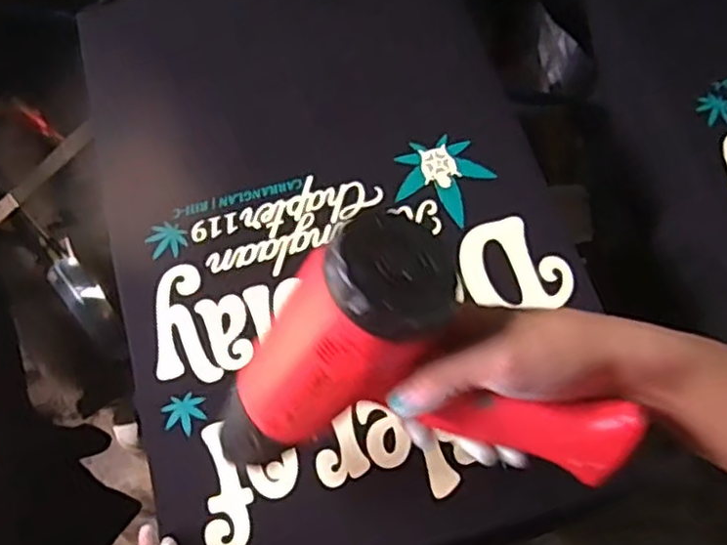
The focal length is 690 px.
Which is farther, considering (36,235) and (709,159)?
(36,235)

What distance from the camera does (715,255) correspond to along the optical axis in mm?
661

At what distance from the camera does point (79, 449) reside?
739 millimetres

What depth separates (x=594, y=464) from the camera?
14.22 inches

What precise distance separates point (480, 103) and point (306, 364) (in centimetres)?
43.3

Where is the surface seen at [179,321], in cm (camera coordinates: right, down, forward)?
(-16.2, 4.4, 59.4)

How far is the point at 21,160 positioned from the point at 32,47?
234 mm

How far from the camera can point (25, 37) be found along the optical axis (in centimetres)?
135.1

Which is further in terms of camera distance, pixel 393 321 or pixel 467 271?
pixel 467 271

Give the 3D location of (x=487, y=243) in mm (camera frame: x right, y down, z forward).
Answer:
(112, -26, 632)

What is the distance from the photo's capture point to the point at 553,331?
344mm

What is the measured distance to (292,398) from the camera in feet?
1.228

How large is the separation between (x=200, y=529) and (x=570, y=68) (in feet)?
3.809

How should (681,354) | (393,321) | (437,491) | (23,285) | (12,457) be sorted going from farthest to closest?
1. (23,285)
2. (12,457)
3. (437,491)
4. (681,354)
5. (393,321)

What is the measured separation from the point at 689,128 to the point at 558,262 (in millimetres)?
201

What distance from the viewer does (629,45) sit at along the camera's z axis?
74.3 centimetres

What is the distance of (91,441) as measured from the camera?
75.5cm

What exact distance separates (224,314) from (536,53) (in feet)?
3.668

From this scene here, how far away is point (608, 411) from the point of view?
353 millimetres

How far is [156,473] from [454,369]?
1.022ft

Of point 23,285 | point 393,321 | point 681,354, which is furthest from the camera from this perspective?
point 23,285

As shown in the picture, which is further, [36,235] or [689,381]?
[36,235]

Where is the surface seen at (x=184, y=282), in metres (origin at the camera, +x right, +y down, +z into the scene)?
(-0.161, 0.010, 0.608)
